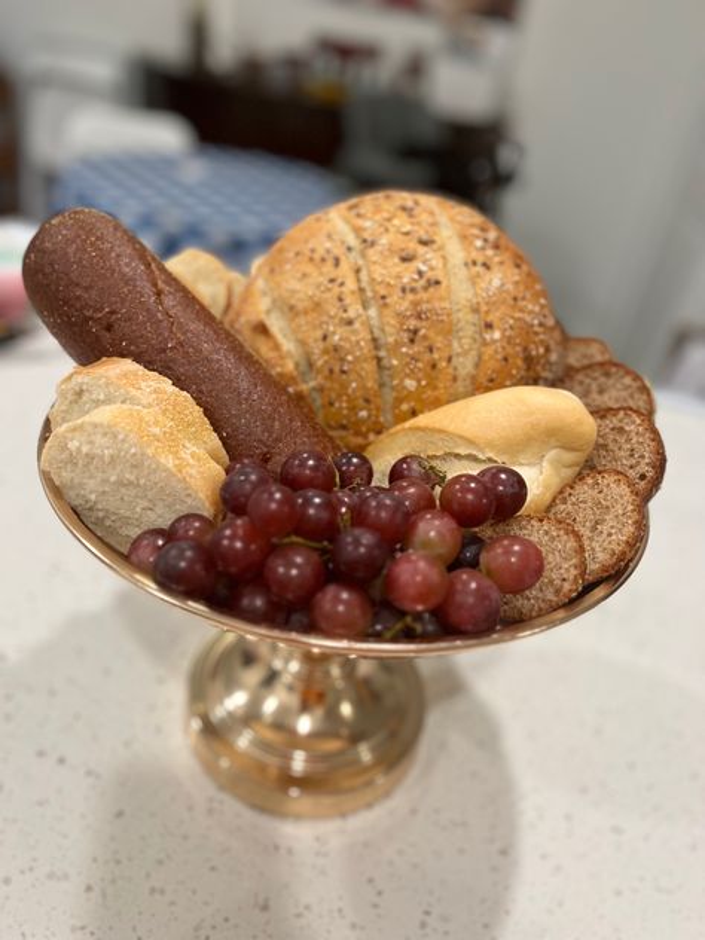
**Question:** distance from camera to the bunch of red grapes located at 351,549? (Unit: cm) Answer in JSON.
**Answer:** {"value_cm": 36.1}

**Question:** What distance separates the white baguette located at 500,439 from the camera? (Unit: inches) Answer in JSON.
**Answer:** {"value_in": 16.4}

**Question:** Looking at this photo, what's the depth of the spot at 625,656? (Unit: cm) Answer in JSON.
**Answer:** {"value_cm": 56.6}

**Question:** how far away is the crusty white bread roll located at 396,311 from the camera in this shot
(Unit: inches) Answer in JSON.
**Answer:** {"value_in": 18.2}

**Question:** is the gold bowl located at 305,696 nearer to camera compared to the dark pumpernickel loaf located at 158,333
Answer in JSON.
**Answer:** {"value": false}

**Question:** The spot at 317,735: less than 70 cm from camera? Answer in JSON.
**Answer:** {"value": true}

